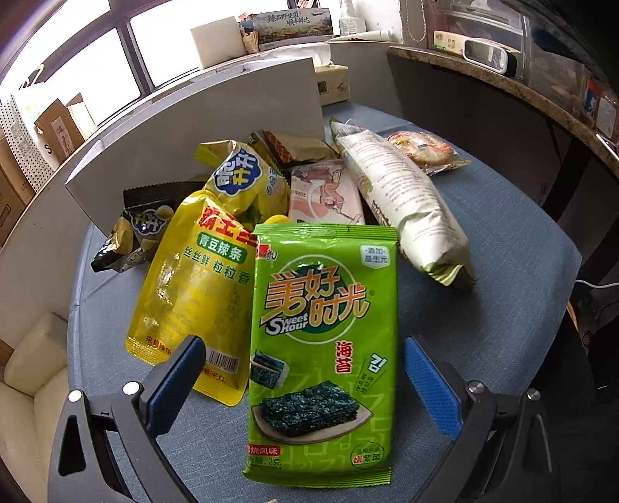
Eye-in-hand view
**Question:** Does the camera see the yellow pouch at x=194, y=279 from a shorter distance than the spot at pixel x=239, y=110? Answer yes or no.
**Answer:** yes

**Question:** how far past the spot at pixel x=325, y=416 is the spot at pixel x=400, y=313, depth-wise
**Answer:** 48 mm

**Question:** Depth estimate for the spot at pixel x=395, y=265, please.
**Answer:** 112 mm

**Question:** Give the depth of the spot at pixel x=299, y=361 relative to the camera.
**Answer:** 102 mm

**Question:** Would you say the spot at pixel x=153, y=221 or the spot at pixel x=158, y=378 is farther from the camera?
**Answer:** the spot at pixel x=153, y=221

